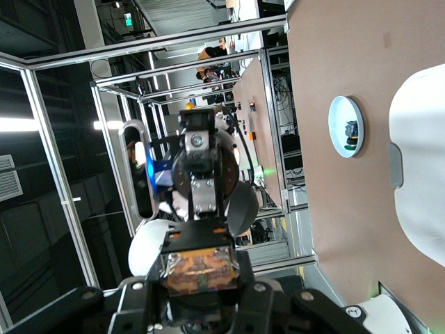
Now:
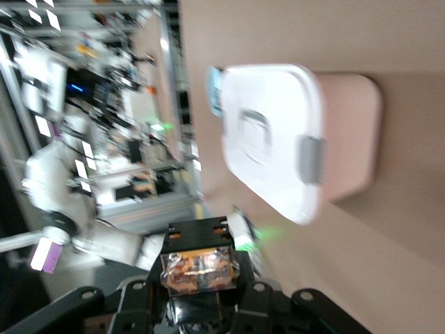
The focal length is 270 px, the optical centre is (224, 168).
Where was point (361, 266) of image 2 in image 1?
out of view
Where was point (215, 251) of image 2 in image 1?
moved
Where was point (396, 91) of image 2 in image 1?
out of view
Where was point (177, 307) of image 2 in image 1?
moved
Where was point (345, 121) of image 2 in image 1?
out of view
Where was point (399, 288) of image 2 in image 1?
out of view
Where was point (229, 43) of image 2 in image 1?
[368, 60]
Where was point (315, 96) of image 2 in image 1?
out of view
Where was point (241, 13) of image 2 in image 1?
[394, 12]
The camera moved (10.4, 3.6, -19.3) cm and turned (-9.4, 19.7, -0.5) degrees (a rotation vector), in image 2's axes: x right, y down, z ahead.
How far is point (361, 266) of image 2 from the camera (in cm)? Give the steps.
Same point in image 1: out of view, so can't triangulate
Estimated depth ≈ 50.5 cm
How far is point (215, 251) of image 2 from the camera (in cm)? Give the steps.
Same point in image 1: it moved, so can't triangulate
Estimated depth ≈ 13.0 cm
